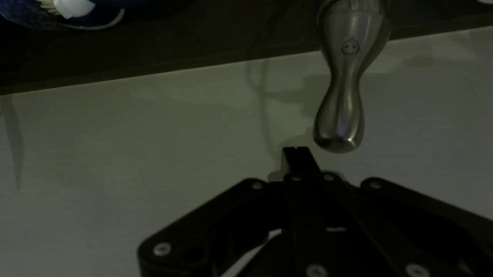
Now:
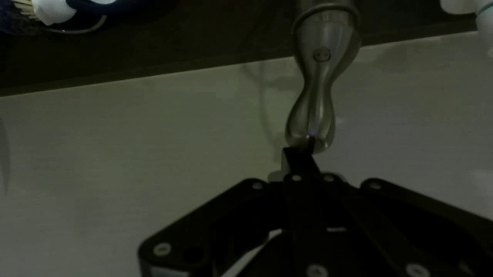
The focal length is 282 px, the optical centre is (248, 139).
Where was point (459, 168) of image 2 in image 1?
[491, 168]
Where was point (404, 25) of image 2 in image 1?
[430, 20]
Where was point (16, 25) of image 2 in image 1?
[35, 19]
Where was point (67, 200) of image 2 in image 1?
[79, 196]
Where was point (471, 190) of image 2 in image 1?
out of view
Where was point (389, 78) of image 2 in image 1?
[414, 74]
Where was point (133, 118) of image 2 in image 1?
[147, 114]
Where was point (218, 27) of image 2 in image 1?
[235, 22]
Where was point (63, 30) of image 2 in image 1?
[81, 27]
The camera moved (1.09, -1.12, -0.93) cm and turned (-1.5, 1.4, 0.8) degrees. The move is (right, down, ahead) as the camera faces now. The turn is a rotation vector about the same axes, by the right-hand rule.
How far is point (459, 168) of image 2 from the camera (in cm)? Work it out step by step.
Match in image 1: (491, 168)
Lens distortion: small
Without the rotation = (491, 168) rotated by (1.5, -1.4, -0.8) degrees = (479, 157)
Disparity in x = 479 - 459 = 20 px
Pixels from centre = 479 - 248 = 231 px
Depth = (focal length * move right - pixels from centre * move ahead) / disparity = (282 * 1.09 - 231 * (-0.93)) / 20 = (307.38 - (-214.83)) / 20 = 522.21 / 20 = 26.1 cm
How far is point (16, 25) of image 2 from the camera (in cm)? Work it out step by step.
Match in image 1: (35, 19)
Lens distortion: small
Without the rotation = (35, 19) rotated by (1.5, -1.4, -0.8) degrees = (20, 11)
Disparity in y = 11 - 25 = -14 px
Pixels from centre = 11 - 139 = -128 px
Depth = (focal length * move down - pixels from centre * move ahead) / disparity = (282 * (-1.12) - (-128) * (-0.93)) / (-14) = (-315.84 - 119.04) / (-14) = -434.88 / (-14) = 31.1 cm
